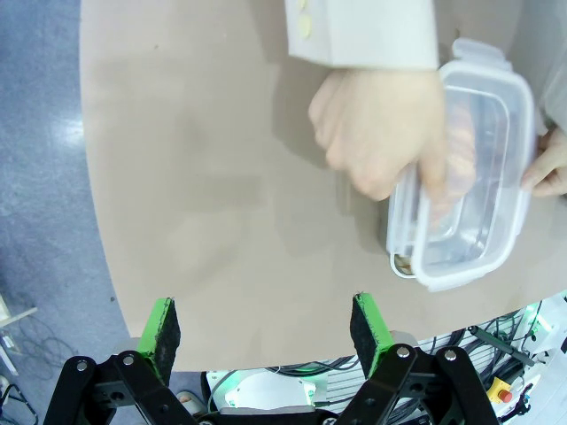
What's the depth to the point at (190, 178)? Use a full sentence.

From the look of it, the point at (190, 178) is 28.9cm from the camera.

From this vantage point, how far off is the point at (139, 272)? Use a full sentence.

Along the camera's viewing axis, the point at (139, 272) is 31.7cm out.

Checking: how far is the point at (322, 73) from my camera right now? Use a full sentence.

From the look of it, the point at (322, 73) is 27.0cm from the camera.

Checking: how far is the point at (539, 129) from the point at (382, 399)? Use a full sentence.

The Euclidean distance from the point at (539, 129) to the point at (382, 399) measures 43.8cm.

